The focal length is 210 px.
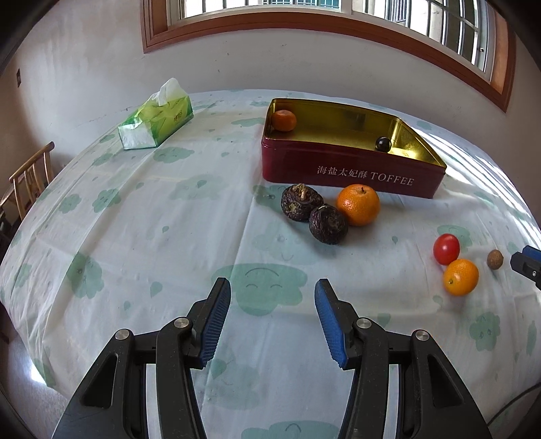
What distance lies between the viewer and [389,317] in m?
0.129

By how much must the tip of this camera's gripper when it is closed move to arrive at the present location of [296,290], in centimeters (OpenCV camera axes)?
(1.8, 1.0, 1.6)

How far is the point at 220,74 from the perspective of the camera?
58.5 centimetres

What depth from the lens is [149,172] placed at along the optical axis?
0.812 feet

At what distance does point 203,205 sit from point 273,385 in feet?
0.568

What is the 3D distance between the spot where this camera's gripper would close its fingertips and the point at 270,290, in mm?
20

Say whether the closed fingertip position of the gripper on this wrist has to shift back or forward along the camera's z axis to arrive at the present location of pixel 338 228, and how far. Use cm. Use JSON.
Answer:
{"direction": "forward", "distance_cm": 3.2}

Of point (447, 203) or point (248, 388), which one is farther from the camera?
point (447, 203)

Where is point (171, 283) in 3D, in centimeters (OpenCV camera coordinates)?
(-8.0, 4.4, 14.7)

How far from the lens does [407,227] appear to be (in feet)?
0.613

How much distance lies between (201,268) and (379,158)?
202 mm

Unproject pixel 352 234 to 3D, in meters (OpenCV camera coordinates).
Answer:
(0.073, 0.006, 0.180)

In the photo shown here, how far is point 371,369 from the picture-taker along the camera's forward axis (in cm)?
5.0

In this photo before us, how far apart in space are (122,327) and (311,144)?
0.767 ft

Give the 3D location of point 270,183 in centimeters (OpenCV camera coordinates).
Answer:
(-0.1, -5.0, 22.6)

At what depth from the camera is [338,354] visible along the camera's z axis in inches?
2.71

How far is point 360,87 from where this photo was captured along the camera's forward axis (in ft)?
1.769

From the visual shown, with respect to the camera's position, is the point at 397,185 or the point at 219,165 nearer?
the point at 397,185

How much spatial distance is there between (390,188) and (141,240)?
278 mm

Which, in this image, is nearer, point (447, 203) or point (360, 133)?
point (447, 203)

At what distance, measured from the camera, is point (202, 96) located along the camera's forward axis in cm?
49.2

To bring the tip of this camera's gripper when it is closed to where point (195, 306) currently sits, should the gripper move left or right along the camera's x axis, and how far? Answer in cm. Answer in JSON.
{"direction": "left", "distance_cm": 3.5}

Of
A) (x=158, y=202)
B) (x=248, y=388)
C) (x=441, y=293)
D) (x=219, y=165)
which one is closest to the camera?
(x=248, y=388)

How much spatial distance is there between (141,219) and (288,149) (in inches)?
6.69

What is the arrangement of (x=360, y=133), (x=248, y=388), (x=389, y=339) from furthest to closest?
(x=360, y=133), (x=248, y=388), (x=389, y=339)

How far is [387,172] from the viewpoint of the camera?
0.201m
